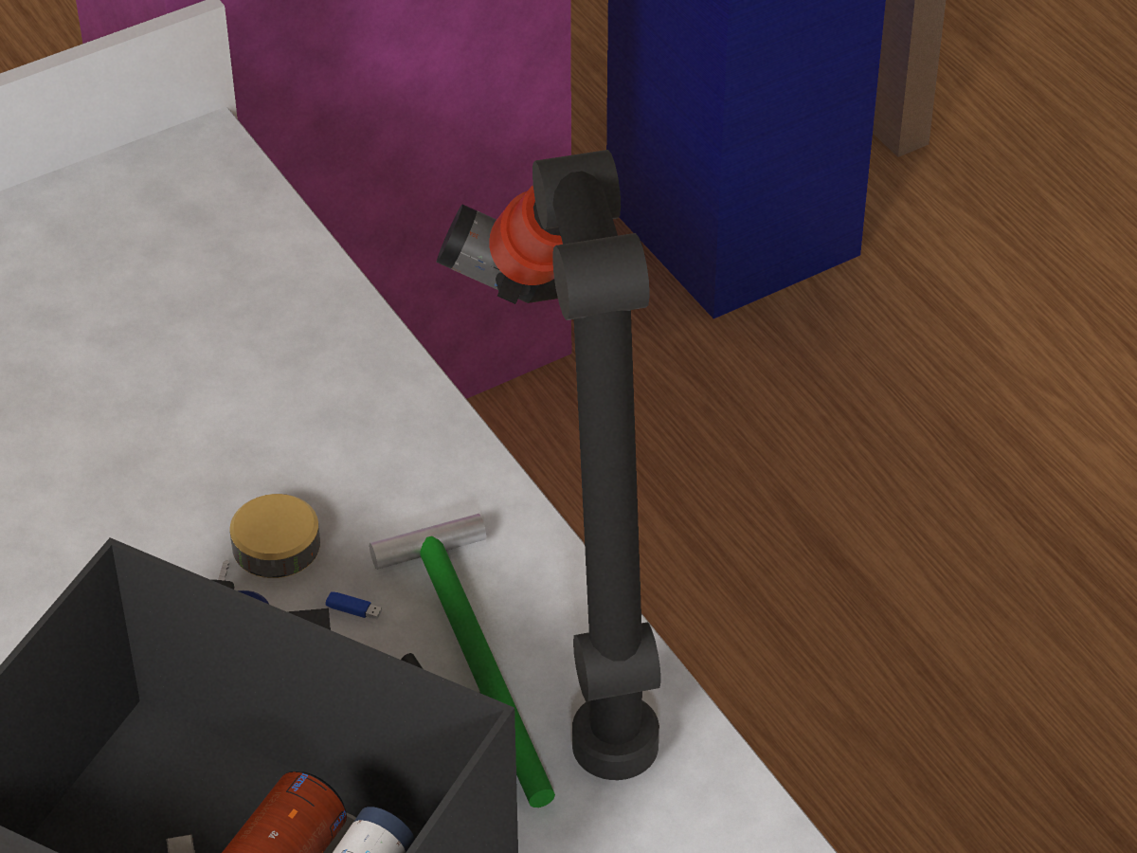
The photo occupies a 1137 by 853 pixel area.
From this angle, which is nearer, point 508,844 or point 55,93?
point 508,844

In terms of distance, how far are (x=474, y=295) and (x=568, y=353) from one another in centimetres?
25.4

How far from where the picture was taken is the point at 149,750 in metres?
2.54

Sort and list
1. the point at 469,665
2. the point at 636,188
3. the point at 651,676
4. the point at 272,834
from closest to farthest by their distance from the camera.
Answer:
1. the point at 272,834
2. the point at 651,676
3. the point at 469,665
4. the point at 636,188

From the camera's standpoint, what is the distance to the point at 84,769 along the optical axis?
99.44 inches

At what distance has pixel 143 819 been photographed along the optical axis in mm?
2488

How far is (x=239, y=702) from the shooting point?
2.50m

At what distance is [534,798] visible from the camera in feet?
8.16

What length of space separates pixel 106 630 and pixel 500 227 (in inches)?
19.86

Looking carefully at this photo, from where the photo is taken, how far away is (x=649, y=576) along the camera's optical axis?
3906 mm

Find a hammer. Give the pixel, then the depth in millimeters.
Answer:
[466,627], 2611 millimeters

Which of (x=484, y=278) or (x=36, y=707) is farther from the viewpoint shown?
(x=484, y=278)

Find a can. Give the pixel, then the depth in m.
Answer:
(275, 535), 2.678 m

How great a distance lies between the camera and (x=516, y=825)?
241.5 centimetres

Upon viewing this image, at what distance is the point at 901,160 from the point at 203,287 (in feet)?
5.99

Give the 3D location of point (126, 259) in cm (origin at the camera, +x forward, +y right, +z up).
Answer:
(299.9, -47.3, 17.9)

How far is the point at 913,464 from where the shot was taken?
4053mm

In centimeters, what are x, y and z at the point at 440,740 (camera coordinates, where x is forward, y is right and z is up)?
(237.5, -10.9, -26.6)

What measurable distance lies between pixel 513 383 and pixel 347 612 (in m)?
1.54
